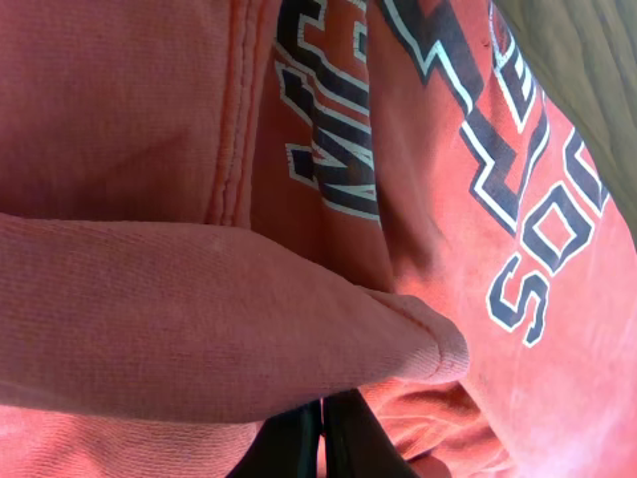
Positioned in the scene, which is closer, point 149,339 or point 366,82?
point 149,339

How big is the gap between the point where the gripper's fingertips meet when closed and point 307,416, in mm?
22

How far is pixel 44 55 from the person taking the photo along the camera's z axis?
69 millimetres

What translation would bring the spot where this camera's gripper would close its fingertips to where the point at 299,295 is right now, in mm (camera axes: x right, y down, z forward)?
(-4, -22, -2)

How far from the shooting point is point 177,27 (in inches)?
3.09

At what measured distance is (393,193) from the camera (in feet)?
0.43

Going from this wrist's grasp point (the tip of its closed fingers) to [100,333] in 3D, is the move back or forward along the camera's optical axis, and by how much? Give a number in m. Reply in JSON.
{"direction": "back", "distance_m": 0.022}

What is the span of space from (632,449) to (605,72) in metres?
0.27

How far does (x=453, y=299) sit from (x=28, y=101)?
0.462 feet

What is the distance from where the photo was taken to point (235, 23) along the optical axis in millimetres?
86

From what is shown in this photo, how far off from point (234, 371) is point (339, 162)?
0.196 ft

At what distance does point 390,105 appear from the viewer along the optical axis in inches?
4.87

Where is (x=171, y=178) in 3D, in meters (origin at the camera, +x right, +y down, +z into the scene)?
(-0.030, -0.012, 0.088)

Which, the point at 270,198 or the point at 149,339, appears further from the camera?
the point at 270,198

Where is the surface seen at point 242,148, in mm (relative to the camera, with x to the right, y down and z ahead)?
(-17, -20, 96)

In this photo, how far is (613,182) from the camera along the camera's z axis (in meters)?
0.22

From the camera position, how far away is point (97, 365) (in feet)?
0.24

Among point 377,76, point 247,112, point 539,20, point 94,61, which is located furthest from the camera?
point 539,20

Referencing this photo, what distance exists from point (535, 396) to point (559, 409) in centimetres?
3.1

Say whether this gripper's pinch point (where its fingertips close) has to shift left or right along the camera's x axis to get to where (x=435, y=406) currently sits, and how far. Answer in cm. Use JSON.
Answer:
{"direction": "right", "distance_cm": 4.6}

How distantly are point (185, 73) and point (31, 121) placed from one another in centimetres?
2.7

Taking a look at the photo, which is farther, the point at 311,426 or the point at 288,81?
the point at 288,81

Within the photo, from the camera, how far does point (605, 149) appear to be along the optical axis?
0.21m

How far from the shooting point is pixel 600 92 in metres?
0.19

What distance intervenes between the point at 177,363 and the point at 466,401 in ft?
0.44

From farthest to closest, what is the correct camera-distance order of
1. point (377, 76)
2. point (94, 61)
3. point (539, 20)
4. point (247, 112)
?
point (539, 20) → point (377, 76) → point (247, 112) → point (94, 61)

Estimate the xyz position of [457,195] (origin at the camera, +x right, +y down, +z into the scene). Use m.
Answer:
(0.050, -0.015, 0.155)
